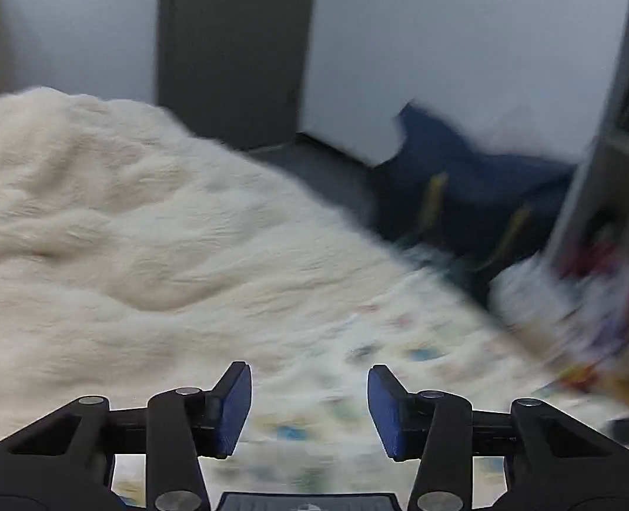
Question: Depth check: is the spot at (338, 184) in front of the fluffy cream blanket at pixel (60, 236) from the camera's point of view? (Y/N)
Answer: N

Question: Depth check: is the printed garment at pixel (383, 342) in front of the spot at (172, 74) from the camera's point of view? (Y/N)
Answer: Y

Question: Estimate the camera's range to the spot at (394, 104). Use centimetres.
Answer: Around 192.3 centimetres.

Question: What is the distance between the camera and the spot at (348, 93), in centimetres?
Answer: Roughly 210.9 centimetres from the viewpoint.

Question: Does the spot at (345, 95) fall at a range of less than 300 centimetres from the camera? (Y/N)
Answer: Y

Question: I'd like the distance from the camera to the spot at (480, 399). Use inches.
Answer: That's 10.7 inches.

